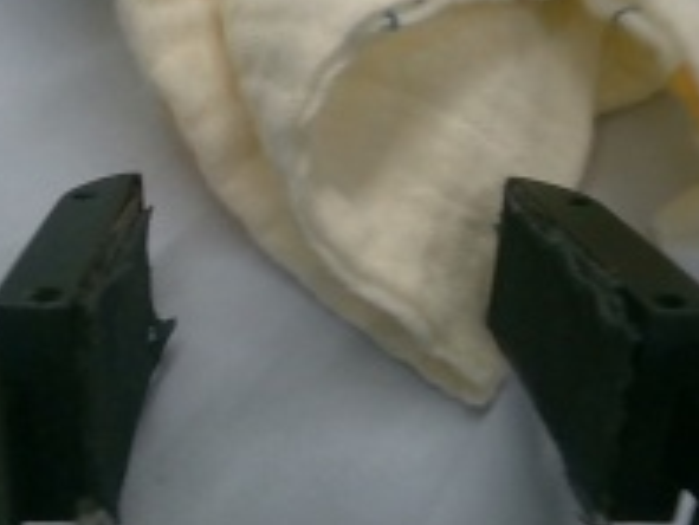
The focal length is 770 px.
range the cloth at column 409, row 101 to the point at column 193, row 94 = 1 inch.
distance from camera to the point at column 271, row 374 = 4 inches.
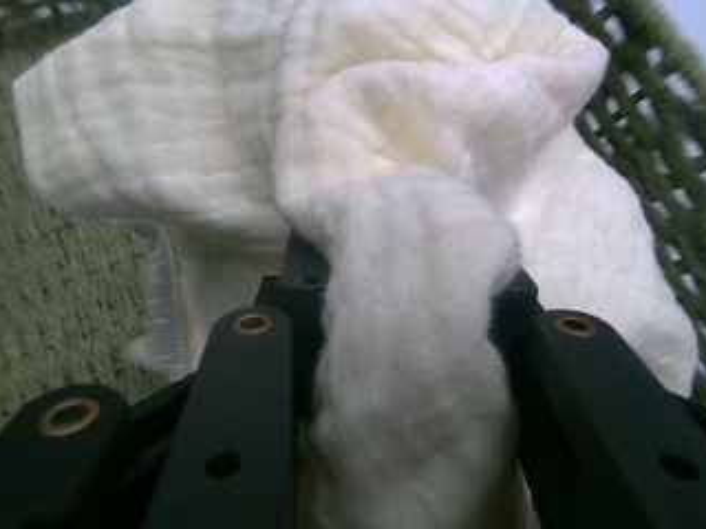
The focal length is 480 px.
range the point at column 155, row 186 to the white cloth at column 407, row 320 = 3 inches.
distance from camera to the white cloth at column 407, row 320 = 3 inches.
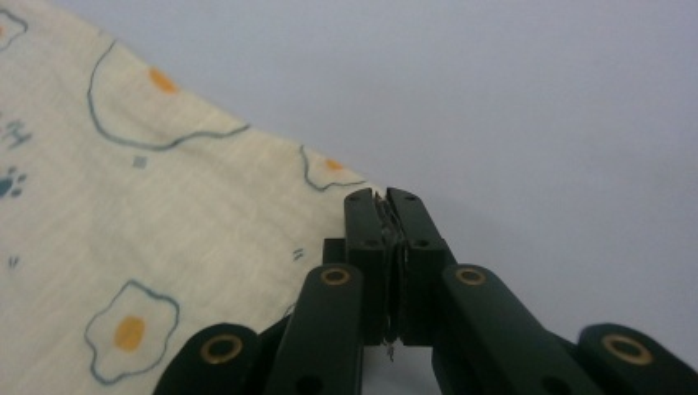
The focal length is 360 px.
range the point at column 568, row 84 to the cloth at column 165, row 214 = 7 inches.
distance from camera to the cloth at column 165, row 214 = 5 inches.
